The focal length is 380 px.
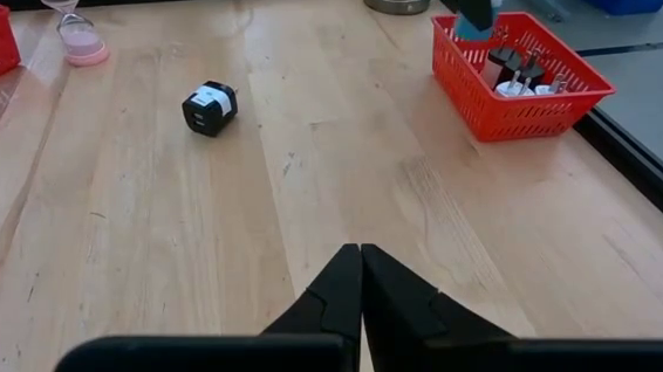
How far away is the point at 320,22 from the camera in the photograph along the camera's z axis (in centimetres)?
50.5

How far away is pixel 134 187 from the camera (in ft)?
0.977

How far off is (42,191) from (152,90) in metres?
0.147

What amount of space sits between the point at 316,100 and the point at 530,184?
21.2 cm

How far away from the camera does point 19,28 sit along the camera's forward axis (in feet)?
1.512

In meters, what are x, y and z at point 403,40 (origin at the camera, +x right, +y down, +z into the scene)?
(0.090, -0.183, 0.481)

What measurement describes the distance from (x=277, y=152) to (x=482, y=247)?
0.183m

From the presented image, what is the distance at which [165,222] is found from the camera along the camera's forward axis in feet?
0.907

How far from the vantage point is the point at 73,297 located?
23.3 centimetres

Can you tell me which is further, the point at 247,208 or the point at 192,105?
the point at 192,105

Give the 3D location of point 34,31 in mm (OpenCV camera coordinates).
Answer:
(-370, -193, 460)

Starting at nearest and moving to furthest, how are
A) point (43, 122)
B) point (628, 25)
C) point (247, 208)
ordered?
point (247, 208)
point (43, 122)
point (628, 25)

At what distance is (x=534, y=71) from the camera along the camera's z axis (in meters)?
0.368

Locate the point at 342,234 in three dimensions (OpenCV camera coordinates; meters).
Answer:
(0.008, 0.036, 0.278)

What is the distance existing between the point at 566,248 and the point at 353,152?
0.180 meters

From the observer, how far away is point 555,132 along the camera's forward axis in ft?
1.181

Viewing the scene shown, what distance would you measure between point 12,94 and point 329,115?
321mm

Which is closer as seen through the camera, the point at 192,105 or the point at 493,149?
the point at 192,105

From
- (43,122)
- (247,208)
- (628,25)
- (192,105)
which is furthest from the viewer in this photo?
(628,25)

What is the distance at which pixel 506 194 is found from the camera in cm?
31.3

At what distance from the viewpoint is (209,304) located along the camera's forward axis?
0.236 metres

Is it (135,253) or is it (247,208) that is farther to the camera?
(247,208)

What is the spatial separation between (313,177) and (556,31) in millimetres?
2692
